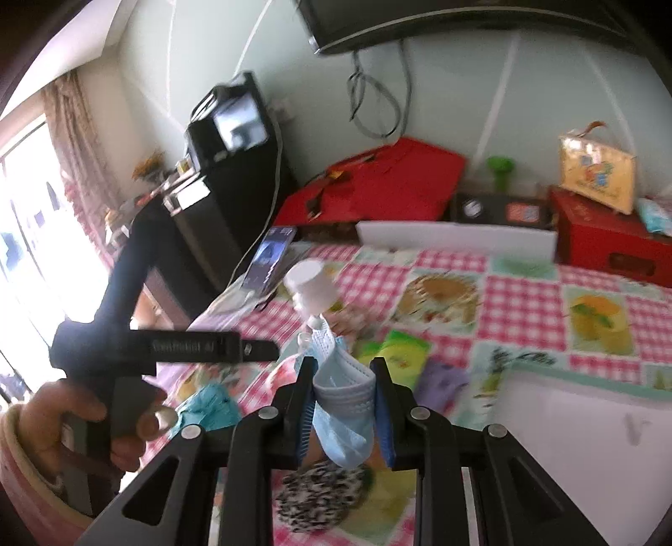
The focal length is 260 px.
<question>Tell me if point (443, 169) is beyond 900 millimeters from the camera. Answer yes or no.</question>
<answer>no</answer>
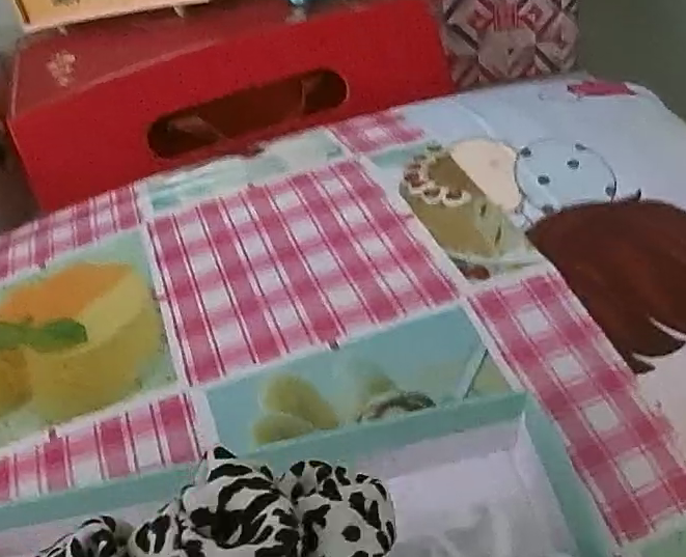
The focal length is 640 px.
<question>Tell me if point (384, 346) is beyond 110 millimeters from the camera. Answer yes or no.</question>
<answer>yes</answer>
